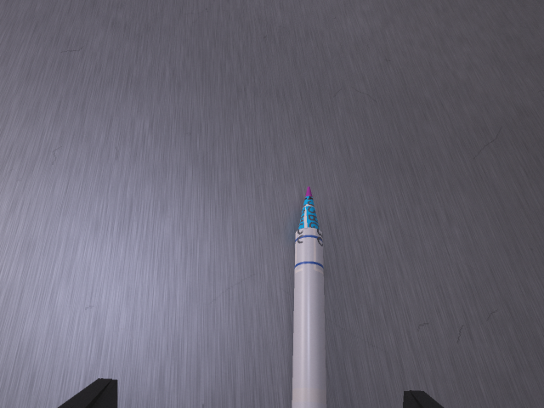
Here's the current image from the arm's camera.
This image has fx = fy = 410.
depth reading for the surface at column 468, row 327 (metres): 0.177
distant one of the surface at column 59, row 87, the marker located at column 308, row 313: surface at column 59, row 87
Distance (the surface at column 515, row 130, the marker located at column 308, row 313) (metres): 0.191
